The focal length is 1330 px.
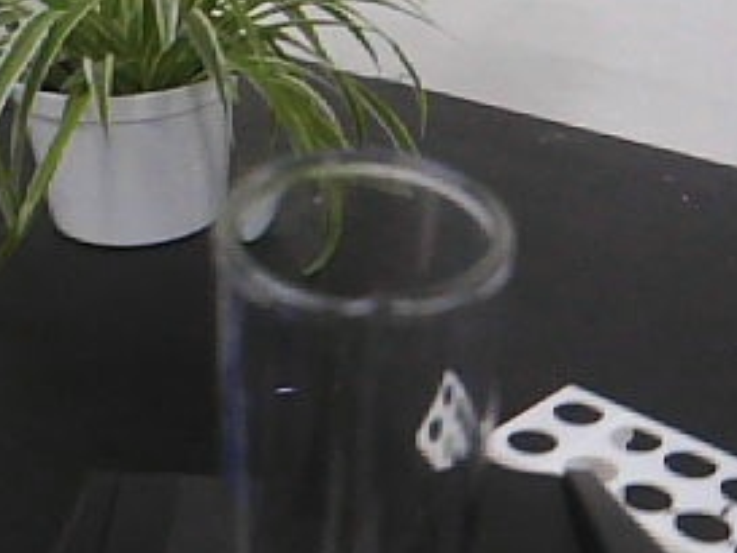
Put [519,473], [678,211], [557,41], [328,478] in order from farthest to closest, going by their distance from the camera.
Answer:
[557,41] > [678,211] > [519,473] > [328,478]

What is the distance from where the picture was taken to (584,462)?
604 mm

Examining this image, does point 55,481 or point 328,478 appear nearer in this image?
point 328,478

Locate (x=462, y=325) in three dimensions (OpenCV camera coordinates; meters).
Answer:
(0.006, 0.003, 0.091)

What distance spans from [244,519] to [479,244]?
0.026 meters

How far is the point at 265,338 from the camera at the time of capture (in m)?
0.088

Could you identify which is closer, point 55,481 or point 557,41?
point 55,481

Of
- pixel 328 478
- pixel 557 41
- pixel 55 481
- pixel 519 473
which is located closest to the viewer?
pixel 328 478

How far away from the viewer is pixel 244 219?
0.085 m

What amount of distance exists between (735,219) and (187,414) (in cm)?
47.1

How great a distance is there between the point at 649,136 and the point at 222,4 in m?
0.413

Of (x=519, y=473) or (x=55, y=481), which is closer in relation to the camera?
(x=519, y=473)

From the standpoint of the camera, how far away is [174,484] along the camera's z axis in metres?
0.117

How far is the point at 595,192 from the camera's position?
1.083 metres

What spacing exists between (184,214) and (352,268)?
936mm

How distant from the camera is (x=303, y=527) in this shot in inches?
3.66

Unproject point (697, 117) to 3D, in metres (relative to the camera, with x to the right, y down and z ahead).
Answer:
(0.279, -0.136, 1.135)

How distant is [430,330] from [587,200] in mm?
1000

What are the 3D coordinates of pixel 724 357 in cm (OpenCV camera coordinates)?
(22.6, 5.1, 85.8)

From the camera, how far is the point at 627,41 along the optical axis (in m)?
1.151

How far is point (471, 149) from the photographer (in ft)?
3.849

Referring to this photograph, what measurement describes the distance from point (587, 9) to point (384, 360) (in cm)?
111.7

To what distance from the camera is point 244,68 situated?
0.915 metres
